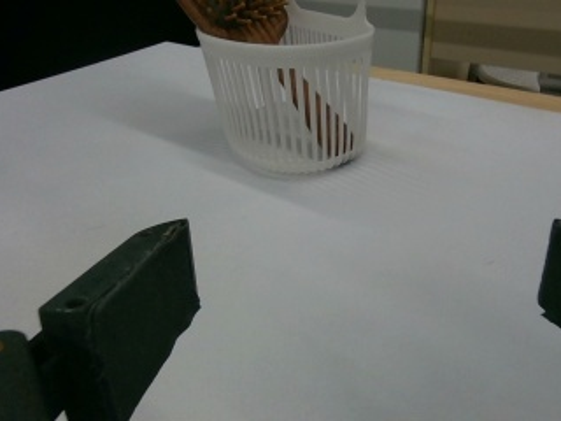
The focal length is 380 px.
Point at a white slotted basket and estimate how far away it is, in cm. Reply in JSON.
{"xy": [290, 86], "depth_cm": 24.2}
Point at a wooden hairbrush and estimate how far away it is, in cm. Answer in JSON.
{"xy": [244, 21], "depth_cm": 27.3}
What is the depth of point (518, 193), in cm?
25.9
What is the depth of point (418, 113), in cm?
36.6
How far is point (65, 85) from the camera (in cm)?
48.4
